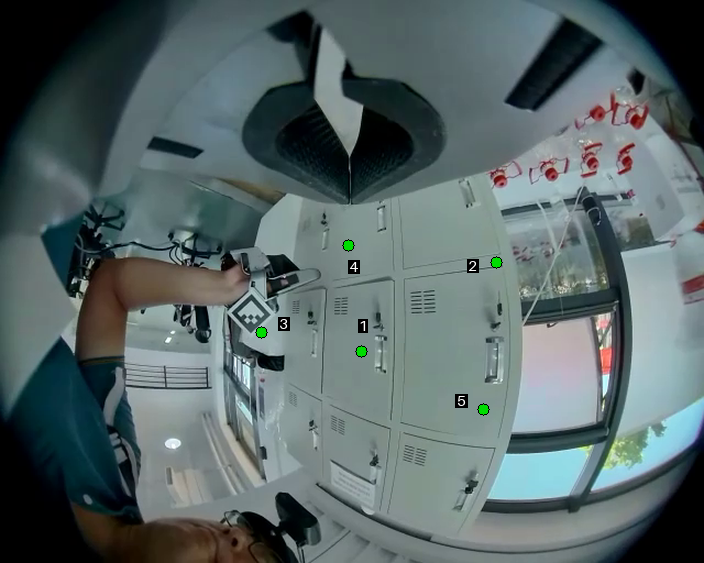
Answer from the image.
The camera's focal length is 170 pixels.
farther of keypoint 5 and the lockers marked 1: the lockers marked 1
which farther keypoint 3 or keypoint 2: keypoint 3
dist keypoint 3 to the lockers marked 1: 0.707 m
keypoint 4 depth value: 0.671 m
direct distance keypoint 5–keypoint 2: 0.370 m
